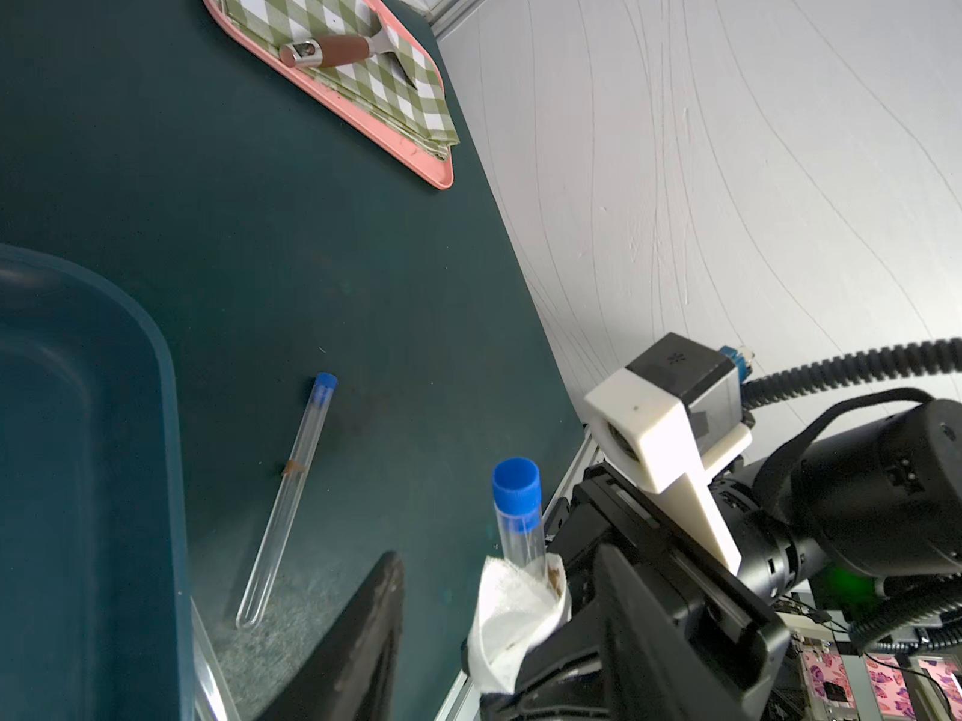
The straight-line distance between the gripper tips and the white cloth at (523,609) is 2.5 inches.
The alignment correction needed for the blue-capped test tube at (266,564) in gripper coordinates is 5.8 inches to the left and 5.5 inches down.
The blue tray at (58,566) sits 8.8 inches from the gripper's fingertips.
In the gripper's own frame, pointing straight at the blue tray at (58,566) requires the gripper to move down.
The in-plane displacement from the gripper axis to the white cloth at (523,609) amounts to 0.3 inches to the right and 2.2 inches down.
